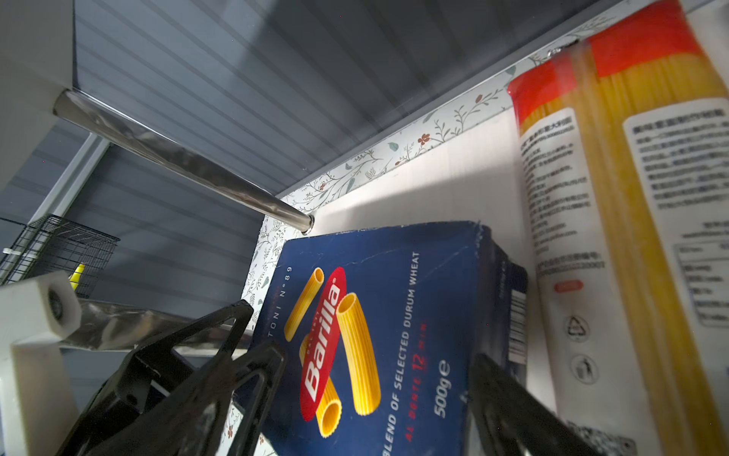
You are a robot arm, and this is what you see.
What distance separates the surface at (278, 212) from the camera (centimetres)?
Looks like 34.5 cm.
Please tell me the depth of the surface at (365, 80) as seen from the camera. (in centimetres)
The camera is 40.3 cm from the surface at (365, 80).
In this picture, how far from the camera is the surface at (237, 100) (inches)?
Roughly 18.8 in.
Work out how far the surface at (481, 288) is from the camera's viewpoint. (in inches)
4.4 in, roughly.
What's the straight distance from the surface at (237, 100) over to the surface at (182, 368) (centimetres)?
Roughly 43.1 cm.
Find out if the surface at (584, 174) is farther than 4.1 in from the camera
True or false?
True.
